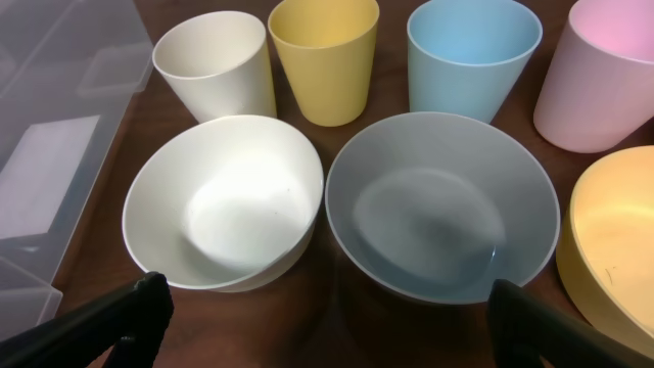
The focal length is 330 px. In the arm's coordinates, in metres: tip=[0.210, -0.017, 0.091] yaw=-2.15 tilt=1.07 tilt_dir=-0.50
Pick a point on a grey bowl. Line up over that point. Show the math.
Grey bowl: at (439, 204)
Spot straight below the gripper: (350, 360)
Offset right in the picture ≈ 0.064 m
Offset up in the picture ≈ 0.093 m
Picture right, in the arm's axes = (cos(yaw), sin(yaw)) = (cos(-2.15), sin(-2.15)) = (-0.547, -0.837)
Picture up, in the arm's axes = (-sin(yaw), cos(yaw)) = (0.837, -0.547)
Move = offset right * picture right + offset up * picture up = 0.064 * (-0.547, -0.837) + 0.093 * (0.837, -0.547) = (0.043, -0.104) m
Goal = tip + move = (0.210, -0.017) + (0.043, -0.104) = (0.253, -0.121) m
Length of the move = sqrt(0.043^2 + (-0.104)^2) = 0.113 m
Lined up before moving (within 0.02 m)? 0.113 >= 0.02, so no
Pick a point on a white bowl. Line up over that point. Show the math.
White bowl: at (226, 199)
Spot straight below the gripper: (350, 360)
Offset right in the picture ≈ -0.088 m
Offset up in the picture ≈ 0.107 m
Picture right, in the arm's axes = (cos(yaw), sin(yaw)) = (cos(-2.15), sin(-2.15)) = (-0.547, -0.837)
Picture up, in the arm's axes = (-sin(yaw), cos(yaw)) = (0.837, -0.547)
Move = offset right * picture right + offset up * picture up = -0.088 * (-0.547, -0.837) + 0.107 * (0.837, -0.547) = (0.138, 0.015) m
Goal = tip + move = (0.210, -0.017) + (0.138, 0.015) = (0.348, -0.002) m
Length of the move = sqrt(0.138^2 + 0.015^2) = 0.139 m
Lined up before moving (within 0.02 m)? 0.139 >= 0.02, so no
